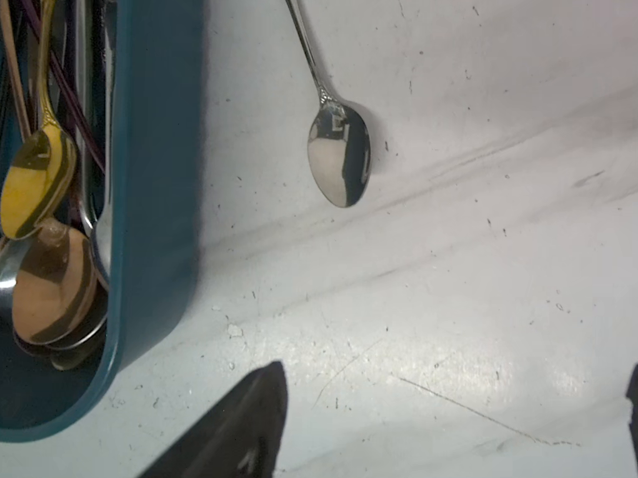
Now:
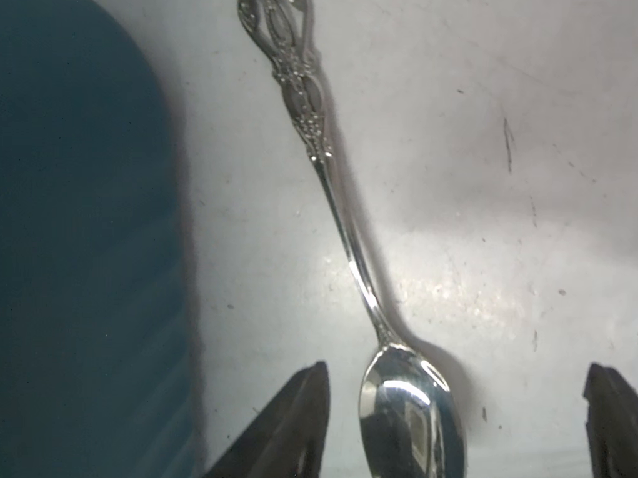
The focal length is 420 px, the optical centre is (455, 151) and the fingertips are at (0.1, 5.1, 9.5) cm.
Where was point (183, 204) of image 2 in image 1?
[204, 34]
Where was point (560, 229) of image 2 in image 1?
[416, 15]
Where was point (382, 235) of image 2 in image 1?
[320, 35]
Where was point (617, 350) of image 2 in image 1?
[456, 83]
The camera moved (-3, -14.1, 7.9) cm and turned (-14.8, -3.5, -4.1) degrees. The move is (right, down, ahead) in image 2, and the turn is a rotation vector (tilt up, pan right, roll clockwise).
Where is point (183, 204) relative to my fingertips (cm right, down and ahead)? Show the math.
Match in image 1: (204, 34)
Lens distortion: small
With the camera's turn undone = (204, 34) rotated by (14.8, 3.5, 4.1) degrees = (224, -107)
Shift in y = -107 − 204 = -311 px
Pixels from centre = -107 − 151 = -258 px
Depth = (focal length × move down − pixels from centre × move ahead) ÷ shift = (420 × (-14.1) − (-258) × 7.9) ÷ (-311) = (-5922 − (-2038.2)) ÷ (-311) = -3883.8 ÷ (-311) = 12.5 cm
Right of the camera ≈ -8.1 cm
Down from the camera ≈ 1.4 cm
Offset = (right, down, depth) − fingertips = (-8.1, 1.4, 12.5) − (0.1, 5.1, 9.5) = (-8.2, -3.7, 3.0) cm
Would the fingertips close on that exact spot? no
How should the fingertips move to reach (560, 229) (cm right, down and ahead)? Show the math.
Match in image 1: (416, 15)
Lens distortion: small
With the camera's turn undone = (416, 15) rotated by (14.8, 3.5, 4.1) degrees = (454, -120)
Shift in y = -120 − 229 = -349 px
Pixels from centre = -120 − 151 = -271 px
Depth = (focal length × move down − pixels from centre × move ahead) ÷ shift = (420 × (-14.1) − (-271) × 7.9) ÷ (-349) = (-5922 − (-2140.9)) ÷ (-349) = -3781.1 ÷ (-349) = 10.8 cm
Right of the camera = (x − centre x) × depth ÷ focal length = (560 − 455) × 10.8 ÷ 420 = 2.7 cm
Down from the camera = (y − centre y) × depth ÷ focal length = (229 − 151) × 10.8 ÷ 420 = 2.0 cm
Offset = (right, down, depth) − fingertips = (2.7, 2.0, 10.8) − (0.1, 5.1, 9.5) = (2.6, -3.1, 1.3) cm
Would the fingertips close on that exact spot? no
